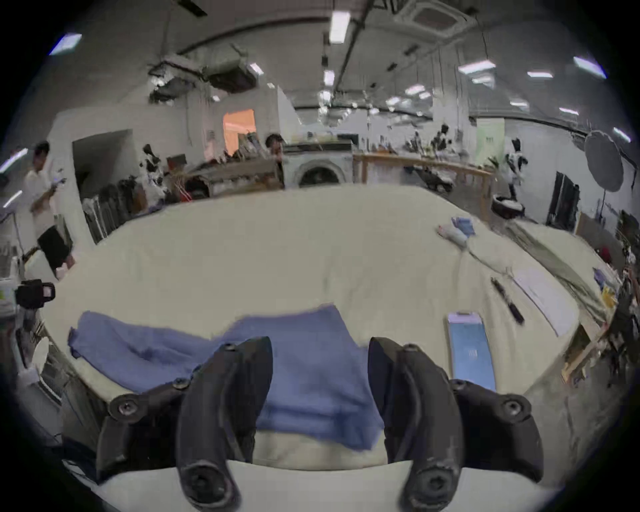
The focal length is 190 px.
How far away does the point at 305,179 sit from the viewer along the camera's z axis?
152.8cm

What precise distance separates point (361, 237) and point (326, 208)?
293mm

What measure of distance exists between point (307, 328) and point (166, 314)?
32.0 cm

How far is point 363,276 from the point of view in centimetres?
41.3

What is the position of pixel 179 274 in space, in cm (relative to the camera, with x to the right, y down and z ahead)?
(-40.0, 5.3, 44.3)

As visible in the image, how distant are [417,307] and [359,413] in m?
0.217

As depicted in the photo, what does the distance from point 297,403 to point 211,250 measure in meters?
0.528

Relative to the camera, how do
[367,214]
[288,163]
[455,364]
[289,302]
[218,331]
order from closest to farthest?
[455,364] → [218,331] → [289,302] → [367,214] → [288,163]

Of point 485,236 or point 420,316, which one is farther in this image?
point 485,236

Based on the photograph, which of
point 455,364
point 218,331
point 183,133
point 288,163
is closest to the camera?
point 455,364

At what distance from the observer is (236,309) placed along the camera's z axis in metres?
0.342

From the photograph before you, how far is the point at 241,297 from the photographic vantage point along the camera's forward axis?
14.60 inches

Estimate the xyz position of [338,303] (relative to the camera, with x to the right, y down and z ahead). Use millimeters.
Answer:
(34, 89, 346)

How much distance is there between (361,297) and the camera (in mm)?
355

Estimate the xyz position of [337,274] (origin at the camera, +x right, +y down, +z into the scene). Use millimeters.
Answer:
(39, 42, 423)

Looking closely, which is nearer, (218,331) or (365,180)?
(218,331)

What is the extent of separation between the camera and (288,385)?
8.43 inches

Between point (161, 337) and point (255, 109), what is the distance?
6.688 meters

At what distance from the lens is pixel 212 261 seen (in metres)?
0.498

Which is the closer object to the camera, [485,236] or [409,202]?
[485,236]

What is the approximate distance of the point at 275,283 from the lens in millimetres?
405

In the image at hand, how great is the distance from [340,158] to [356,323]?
145.8cm

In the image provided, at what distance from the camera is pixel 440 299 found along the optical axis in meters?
0.329
